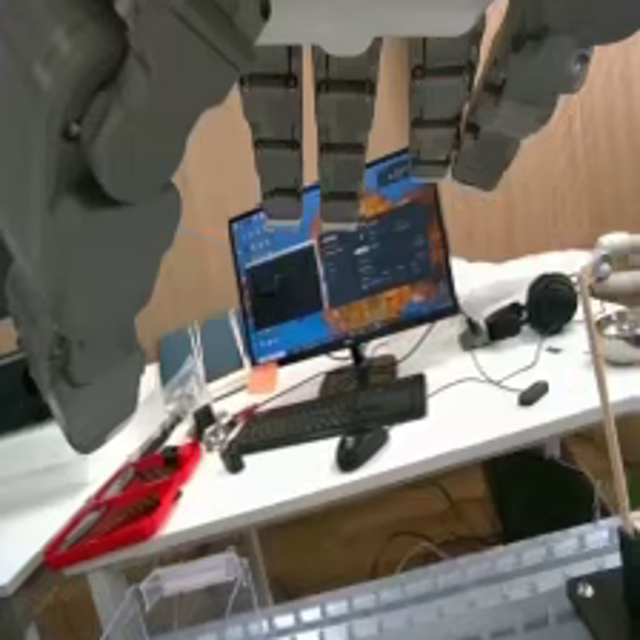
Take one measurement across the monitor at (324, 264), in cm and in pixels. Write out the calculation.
Actual size ≈ 53.7 cm
Edge pixels: (240, 291), (445, 227)
Size in the image = sqrt((445 - 240)^2 + (291 - 227)^2) = 215 px
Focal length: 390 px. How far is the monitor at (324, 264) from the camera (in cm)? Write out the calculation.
Distance = focal length * actual size / size in the image = 390 * 53.7 / 215 = 97.4 cm
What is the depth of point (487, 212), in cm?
240.0
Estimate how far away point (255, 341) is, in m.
1.048
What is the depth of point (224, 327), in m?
2.618
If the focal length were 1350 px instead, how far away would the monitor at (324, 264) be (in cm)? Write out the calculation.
Distance = focal length * actual size / size in the image = 1350 * 53.7 / 215 = 337.2 cm
